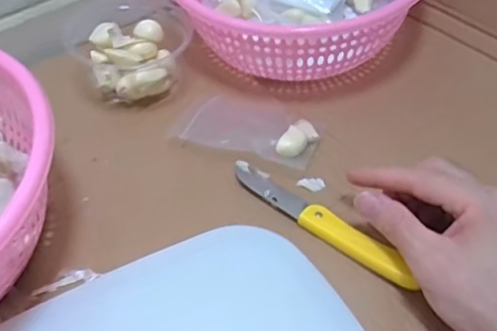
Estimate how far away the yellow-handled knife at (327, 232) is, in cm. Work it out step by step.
Opposite edges: (234, 171), (416, 282)
True size parallel to the image plane ≈ 15.8 cm
Size in pixels = √((416 − 234)² + (282 − 171)²) = 213 px
Focal length ≈ 540 px
Distance = focal length × true size ÷ size in pixels = 540 × 15.8 ÷ 213 = 40.1 cm
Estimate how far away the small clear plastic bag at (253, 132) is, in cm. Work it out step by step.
Opposite edges: (185, 114), (316, 146)
True size parallel to the image plane ≈ 11.7 cm
Size in pixels = √((316 − 185)² + (146 − 114)²) = 135 px
Distance = focal length × true size ÷ size in pixels = 540 × 11.7 ÷ 135 = 46.8 cm
